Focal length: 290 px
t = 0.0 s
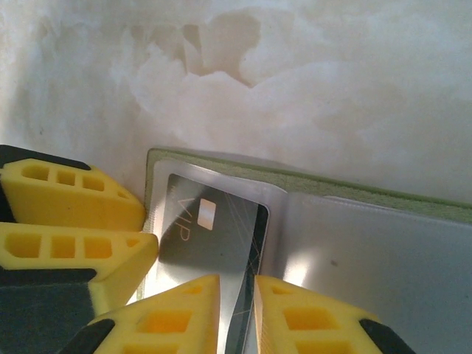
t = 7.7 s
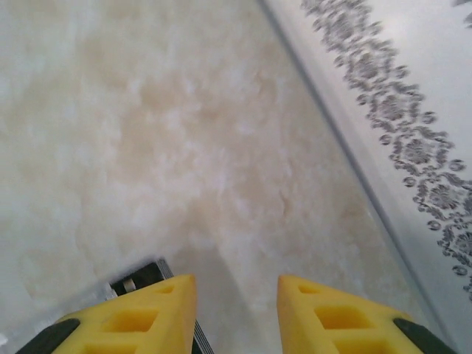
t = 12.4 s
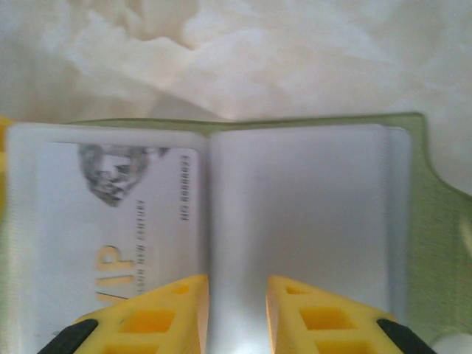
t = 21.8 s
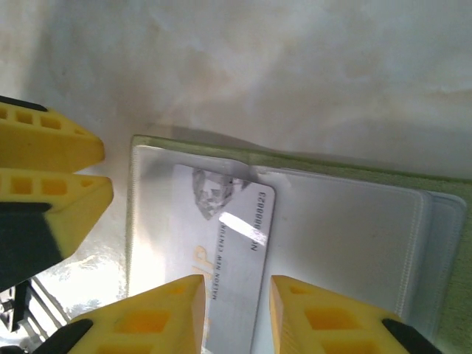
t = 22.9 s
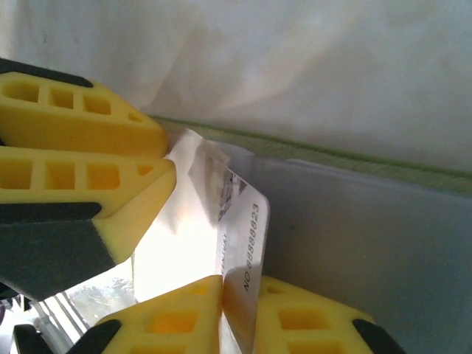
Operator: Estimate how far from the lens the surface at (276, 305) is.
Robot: 7 cm.
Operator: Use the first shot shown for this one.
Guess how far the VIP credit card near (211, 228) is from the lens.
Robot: 12 cm.
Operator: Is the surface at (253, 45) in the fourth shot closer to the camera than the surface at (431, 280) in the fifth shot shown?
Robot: Nope.
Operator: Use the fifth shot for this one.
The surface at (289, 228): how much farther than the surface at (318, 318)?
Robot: 3 cm.
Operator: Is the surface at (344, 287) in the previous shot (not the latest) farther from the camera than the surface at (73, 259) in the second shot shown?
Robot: Nope.
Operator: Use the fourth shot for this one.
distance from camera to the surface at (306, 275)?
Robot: 11 cm.
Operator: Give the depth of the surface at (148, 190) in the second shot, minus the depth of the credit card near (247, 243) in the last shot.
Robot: 19 cm.
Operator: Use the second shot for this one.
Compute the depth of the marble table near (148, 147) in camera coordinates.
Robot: 28 cm.
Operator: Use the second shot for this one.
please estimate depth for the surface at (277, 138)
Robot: 35 cm.
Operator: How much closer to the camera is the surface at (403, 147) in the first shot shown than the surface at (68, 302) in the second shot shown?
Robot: 13 cm.
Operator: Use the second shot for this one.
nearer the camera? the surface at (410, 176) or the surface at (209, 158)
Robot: The surface at (209, 158).
